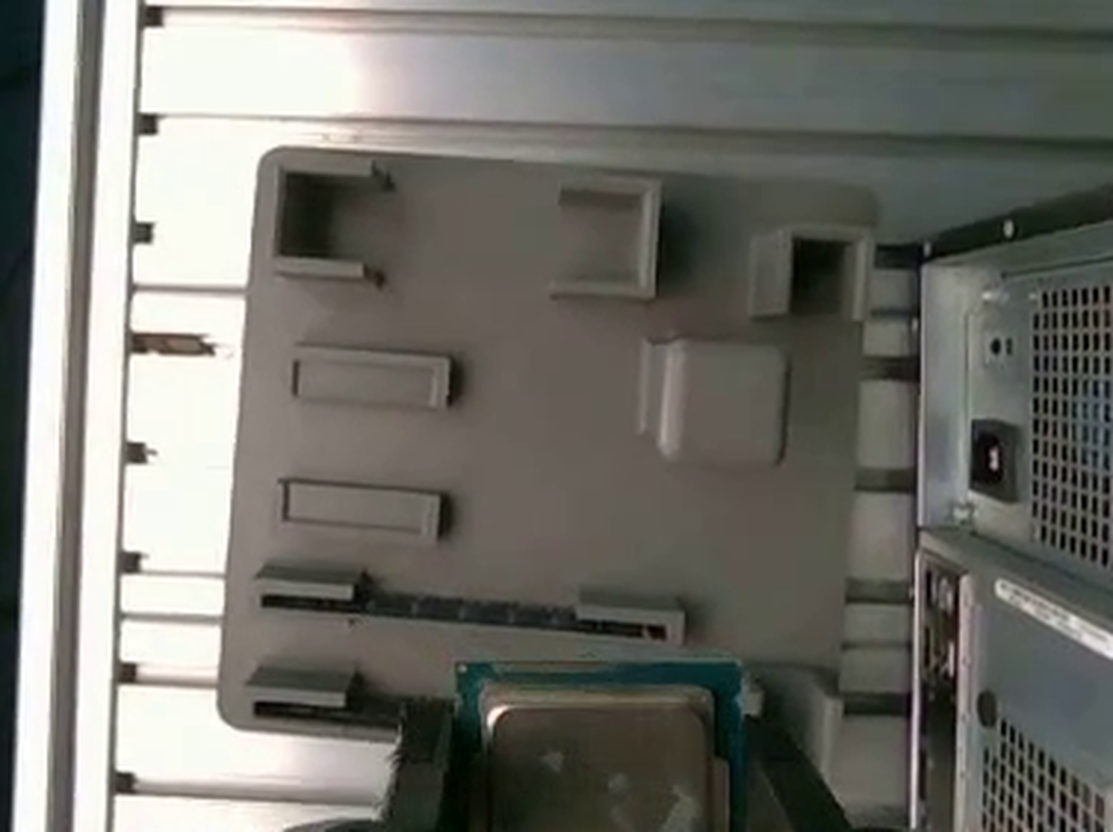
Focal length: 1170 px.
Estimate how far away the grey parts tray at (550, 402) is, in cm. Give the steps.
Physical span ≈ 21.7 cm
Edge pixels: (239, 435), (855, 474)
Span in pixels = √((855 - 239)² + (474 - 435)²) = 617 px
Depth = focal length × physical span / span in pixels = 1170 × 21.7 / 617 = 41.1 cm
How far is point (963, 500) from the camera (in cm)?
39.3
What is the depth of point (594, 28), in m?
0.42
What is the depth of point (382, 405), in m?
0.41
